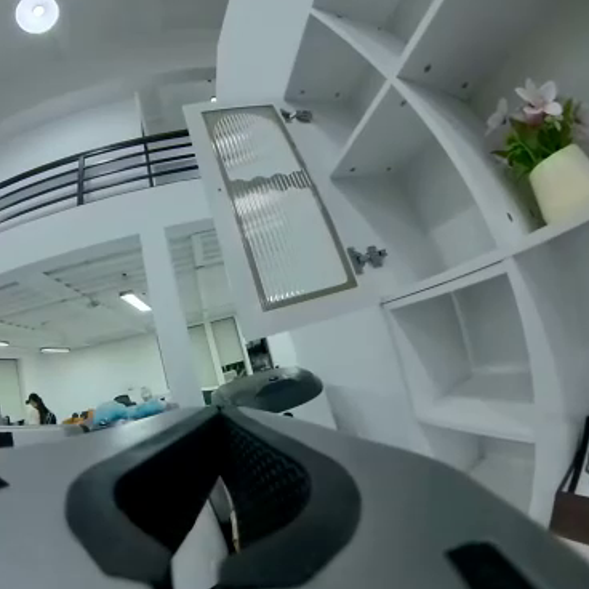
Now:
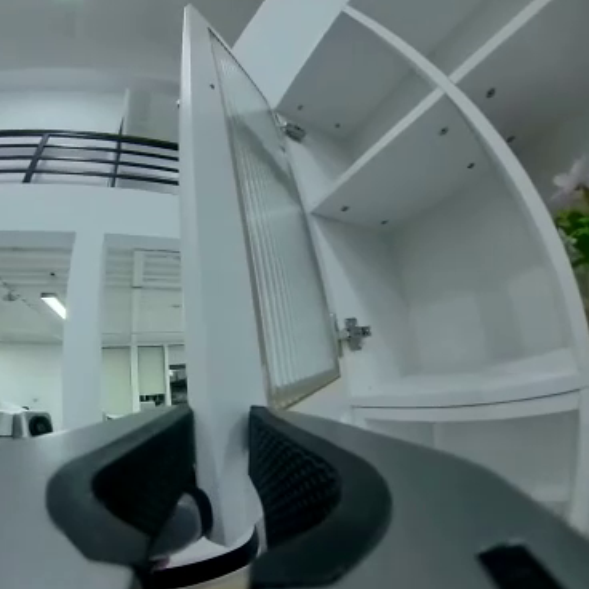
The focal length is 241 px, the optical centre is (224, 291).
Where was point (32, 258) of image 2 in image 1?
[103, 266]
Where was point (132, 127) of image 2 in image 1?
[150, 125]
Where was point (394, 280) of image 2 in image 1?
[406, 211]
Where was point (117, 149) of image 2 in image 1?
[145, 151]
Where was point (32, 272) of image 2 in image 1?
[106, 278]
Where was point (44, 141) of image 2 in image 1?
[81, 164]
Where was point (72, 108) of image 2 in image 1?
[92, 126]
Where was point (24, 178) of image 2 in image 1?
[77, 201]
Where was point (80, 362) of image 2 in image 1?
[173, 338]
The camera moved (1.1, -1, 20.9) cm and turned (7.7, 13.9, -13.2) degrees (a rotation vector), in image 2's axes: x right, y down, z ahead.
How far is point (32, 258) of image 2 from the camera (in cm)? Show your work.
Same point in image 1: (103, 266)
Lens distortion: too large to triangulate
Depth by eye ≈ 216.8 cm
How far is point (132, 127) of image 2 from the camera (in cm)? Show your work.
Same point in image 1: (150, 125)
Lens distortion: too large to triangulate
Depth by eye ≈ 306.4 cm
